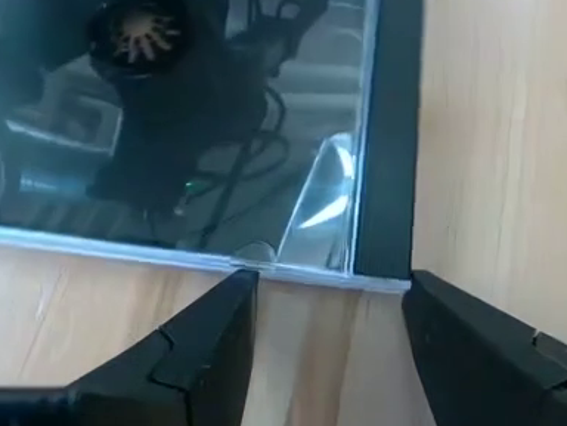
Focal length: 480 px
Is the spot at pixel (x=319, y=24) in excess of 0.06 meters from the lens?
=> Yes.
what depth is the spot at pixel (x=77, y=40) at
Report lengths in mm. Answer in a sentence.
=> In this image, the depth of the spot at pixel (x=77, y=40) is roughly 127 millimeters.
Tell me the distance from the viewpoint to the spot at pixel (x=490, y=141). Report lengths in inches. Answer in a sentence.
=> In camera coordinates, the spot at pixel (x=490, y=141) has a depth of 5 inches.
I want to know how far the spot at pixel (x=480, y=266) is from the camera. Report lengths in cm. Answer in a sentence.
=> The depth of the spot at pixel (x=480, y=266) is 11 centimeters.
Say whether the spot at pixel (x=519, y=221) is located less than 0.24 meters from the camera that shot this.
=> Yes.
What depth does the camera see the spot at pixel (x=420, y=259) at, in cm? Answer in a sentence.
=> The estimated depth of the spot at pixel (x=420, y=259) from the camera is 11 centimeters.
